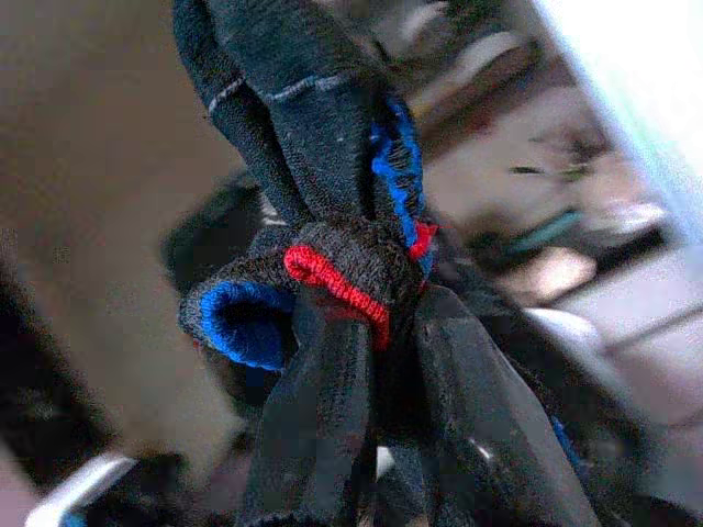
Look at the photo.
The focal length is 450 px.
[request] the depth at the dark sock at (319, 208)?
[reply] Around 10.7 centimetres
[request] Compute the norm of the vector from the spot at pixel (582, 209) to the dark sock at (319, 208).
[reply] Around 113.6 centimetres
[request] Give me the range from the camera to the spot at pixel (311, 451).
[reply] Around 5.7 centimetres
